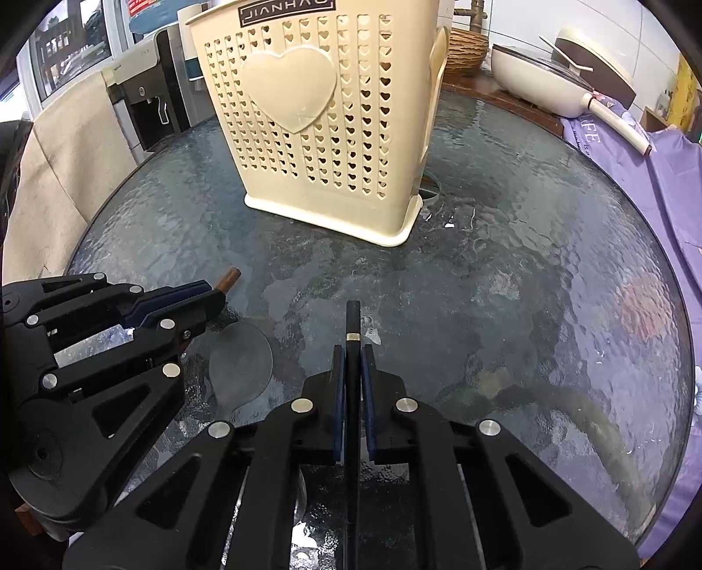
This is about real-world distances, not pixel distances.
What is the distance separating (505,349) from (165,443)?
0.197 metres

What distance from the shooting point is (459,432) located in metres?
0.067

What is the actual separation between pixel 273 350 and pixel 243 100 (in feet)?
0.465

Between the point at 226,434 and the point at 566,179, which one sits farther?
the point at 566,179

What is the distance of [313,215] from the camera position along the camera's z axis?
0.595 ft

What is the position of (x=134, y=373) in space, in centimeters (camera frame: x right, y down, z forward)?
(-7.9, 3.3, 7.0)

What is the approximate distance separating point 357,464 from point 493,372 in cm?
8.4

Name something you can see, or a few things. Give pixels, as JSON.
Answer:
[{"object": "gold band", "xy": [353, 337]}]

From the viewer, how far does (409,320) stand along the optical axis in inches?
5.65

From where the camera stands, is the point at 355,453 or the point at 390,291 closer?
the point at 355,453

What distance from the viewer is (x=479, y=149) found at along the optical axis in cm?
26.2

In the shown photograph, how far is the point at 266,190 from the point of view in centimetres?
18.3

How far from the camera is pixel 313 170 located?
0.148 metres

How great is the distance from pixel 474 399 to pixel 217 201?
0.243 meters

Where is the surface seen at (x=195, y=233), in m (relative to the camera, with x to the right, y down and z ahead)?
(-0.125, -0.040, 0.190)

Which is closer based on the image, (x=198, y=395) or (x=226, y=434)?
(x=226, y=434)

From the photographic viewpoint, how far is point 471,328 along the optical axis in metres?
0.139

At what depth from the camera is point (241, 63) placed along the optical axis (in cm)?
9.8
